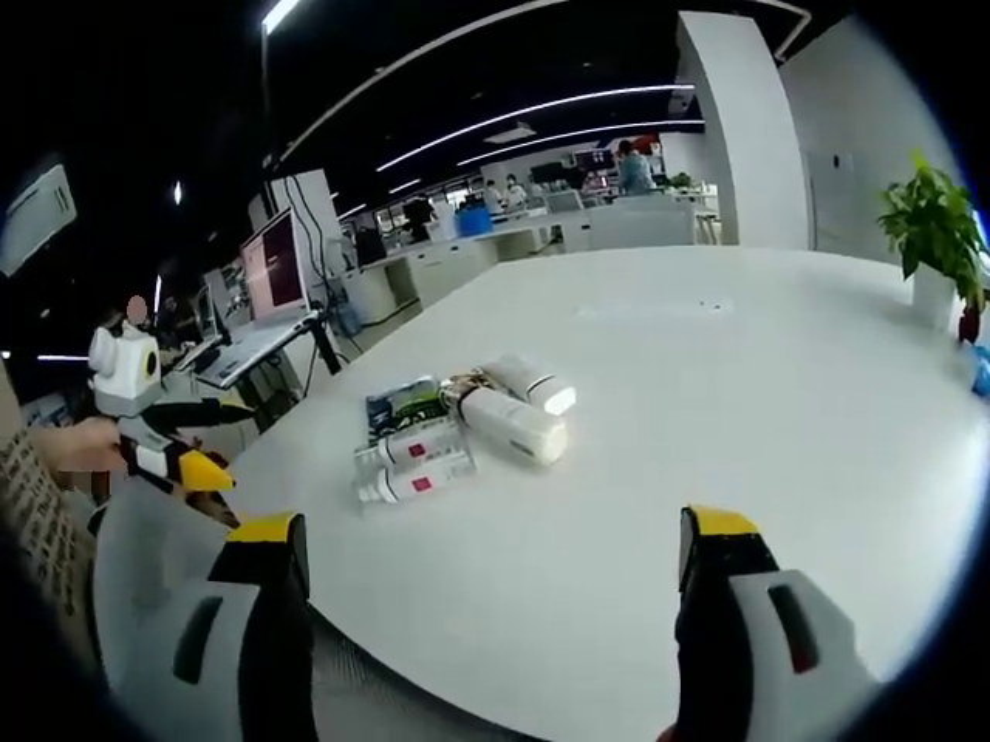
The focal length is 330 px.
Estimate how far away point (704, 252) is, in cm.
76.5
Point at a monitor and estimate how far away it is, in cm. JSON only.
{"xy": [273, 269], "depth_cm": 60.6}
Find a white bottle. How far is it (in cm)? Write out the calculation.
Position in the image: (514, 424)
Endpoints: (502, 443), (522, 402)
Span in pixels = √((522 − 502)² + (443 − 402)²) = 46 px
True span ≈ 4.4 cm
Depth = focal length × true span / span in pixels = 330 × 4.4 / 46 = 31.6 cm
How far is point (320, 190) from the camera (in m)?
3.766
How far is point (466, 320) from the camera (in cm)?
70.4
